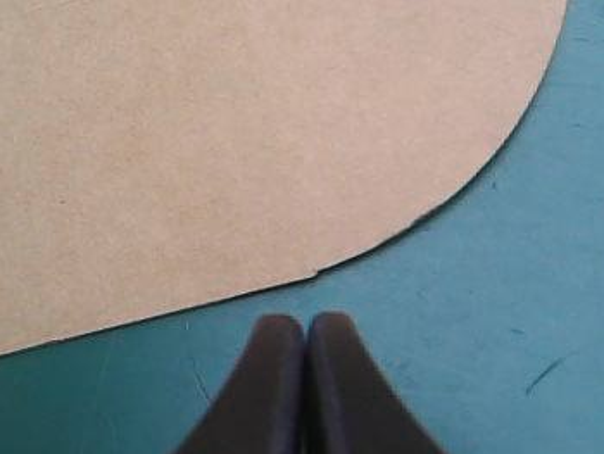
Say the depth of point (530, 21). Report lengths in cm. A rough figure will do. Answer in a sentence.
The distance from the camera to point (530, 21) comes out to 24 cm.
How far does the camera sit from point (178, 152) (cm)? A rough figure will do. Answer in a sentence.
Measured from the camera, point (178, 152) is 24 cm away.
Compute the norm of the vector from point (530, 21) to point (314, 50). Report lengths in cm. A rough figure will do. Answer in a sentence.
Point (314, 50) lies at a distance from point (530, 21) of about 6 cm.
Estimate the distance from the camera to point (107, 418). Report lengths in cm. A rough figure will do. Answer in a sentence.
Point (107, 418) has a depth from the camera of 22 cm.
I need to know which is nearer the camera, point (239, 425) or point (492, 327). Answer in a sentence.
Looking at point (239, 425) and point (492, 327), what sits nearer the lens is point (239, 425).
